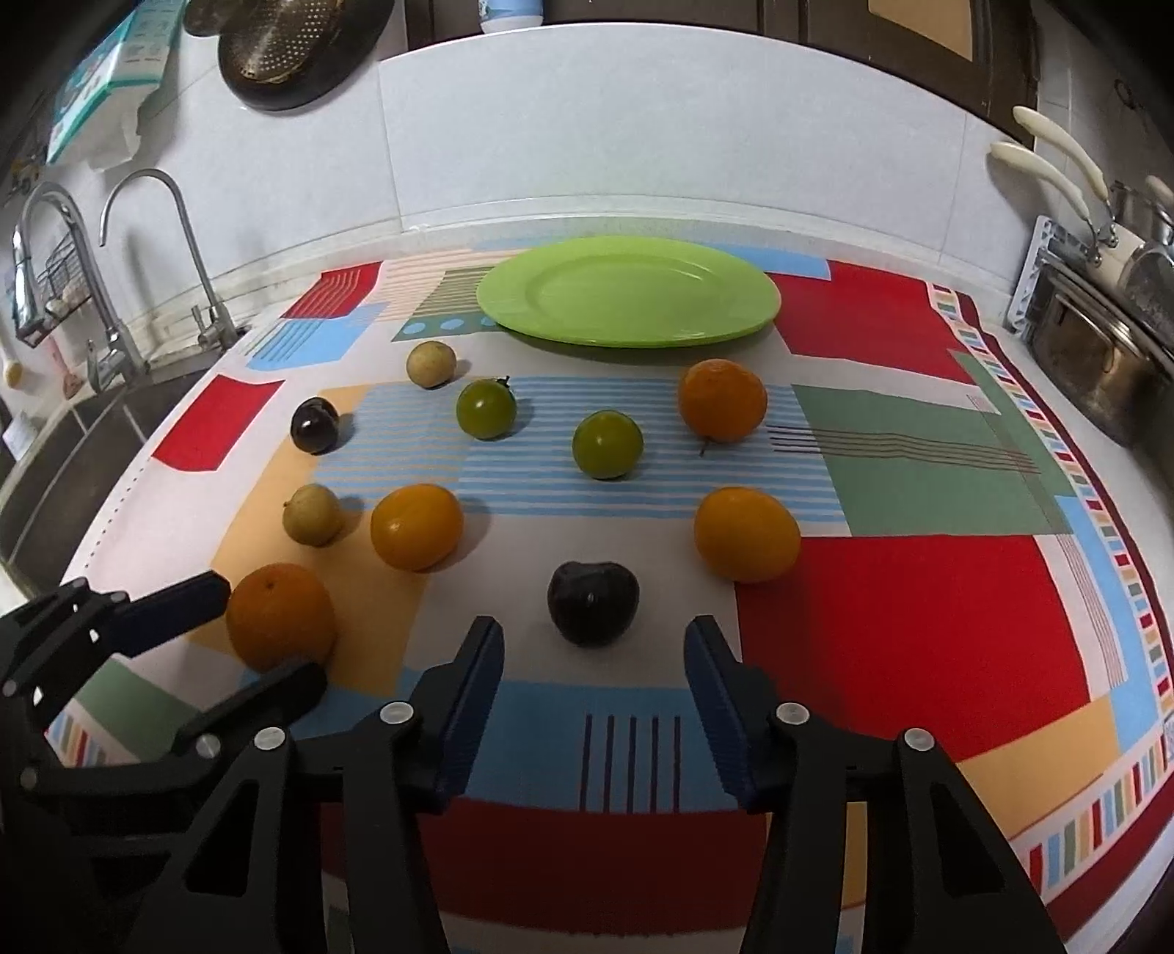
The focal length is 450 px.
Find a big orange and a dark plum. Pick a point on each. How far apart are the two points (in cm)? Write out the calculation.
Big orange: at (279, 617), depth ≈ 11.4 cm
Dark plum: at (593, 601), depth ≈ 12.8 cm
Offset across the image ≈ 9.9 cm
Depth offset = 12.8 - 11.4 = 1.4 cm
Total distance = sqrt(offset across the image^2 + depth offset^2) = sqrt(9.9^2 + 1.4^2) = 10.0 cm
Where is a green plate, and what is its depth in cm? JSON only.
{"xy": [629, 289], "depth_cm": 31.5}
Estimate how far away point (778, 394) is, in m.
0.231
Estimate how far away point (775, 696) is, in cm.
8.0
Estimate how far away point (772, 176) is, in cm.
32.0
